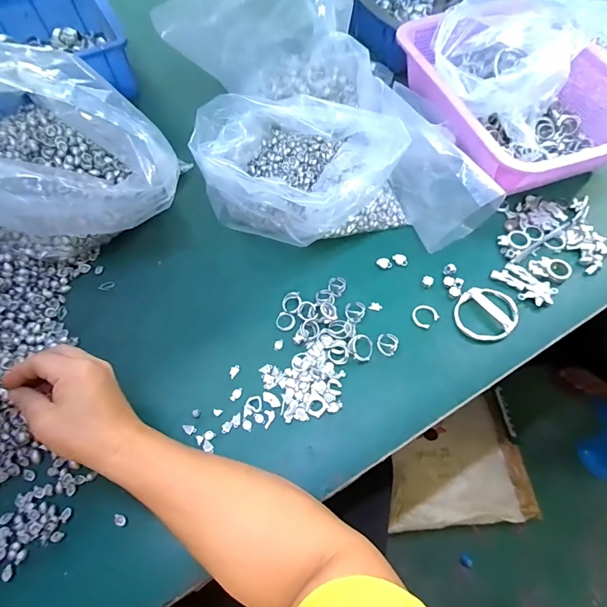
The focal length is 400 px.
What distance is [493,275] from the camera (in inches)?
17.43

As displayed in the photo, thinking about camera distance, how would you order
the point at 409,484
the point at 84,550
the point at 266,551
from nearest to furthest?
the point at 266,551
the point at 84,550
the point at 409,484

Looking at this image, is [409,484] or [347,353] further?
[409,484]

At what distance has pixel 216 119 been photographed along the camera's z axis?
459mm

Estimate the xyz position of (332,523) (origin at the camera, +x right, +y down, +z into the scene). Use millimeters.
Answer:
(21, 161, 291)

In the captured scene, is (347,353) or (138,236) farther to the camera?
(138,236)

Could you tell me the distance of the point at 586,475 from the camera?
3.220 ft

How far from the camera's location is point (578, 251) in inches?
17.82

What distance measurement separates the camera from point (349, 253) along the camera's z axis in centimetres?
47.1

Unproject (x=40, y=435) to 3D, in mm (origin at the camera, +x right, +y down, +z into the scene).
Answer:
(-199, 100, 300)

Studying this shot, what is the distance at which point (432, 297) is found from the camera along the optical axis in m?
0.435

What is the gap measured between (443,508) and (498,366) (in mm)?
670

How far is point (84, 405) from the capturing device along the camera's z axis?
305 mm

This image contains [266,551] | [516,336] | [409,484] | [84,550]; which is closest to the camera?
[266,551]

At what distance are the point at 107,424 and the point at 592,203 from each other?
22.86 inches

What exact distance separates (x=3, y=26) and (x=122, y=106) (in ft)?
1.275

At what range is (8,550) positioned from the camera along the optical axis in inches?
13.22

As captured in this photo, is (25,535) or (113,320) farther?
(113,320)

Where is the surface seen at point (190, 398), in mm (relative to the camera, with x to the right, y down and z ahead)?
(-113, 95, 396)

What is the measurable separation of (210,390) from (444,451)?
774mm

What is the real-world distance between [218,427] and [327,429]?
0.104 meters

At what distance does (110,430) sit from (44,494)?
0.121 metres

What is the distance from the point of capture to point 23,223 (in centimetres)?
46.3
